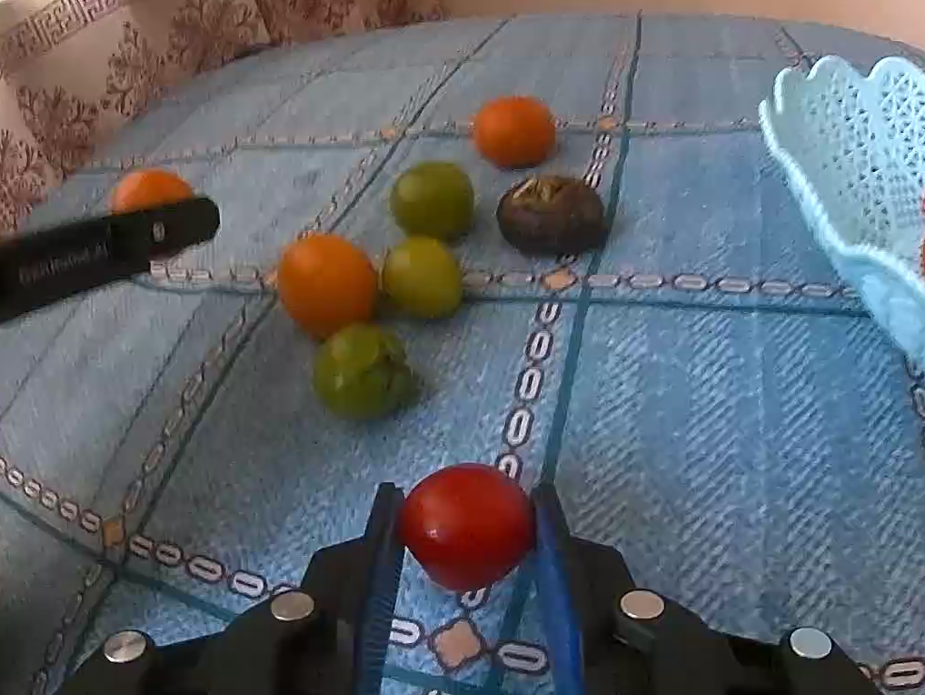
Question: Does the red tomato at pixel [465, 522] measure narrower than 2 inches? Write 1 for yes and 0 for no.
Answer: 1

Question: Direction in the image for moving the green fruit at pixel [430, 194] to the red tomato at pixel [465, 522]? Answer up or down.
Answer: down

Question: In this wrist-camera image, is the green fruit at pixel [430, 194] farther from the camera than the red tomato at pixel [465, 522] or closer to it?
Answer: farther

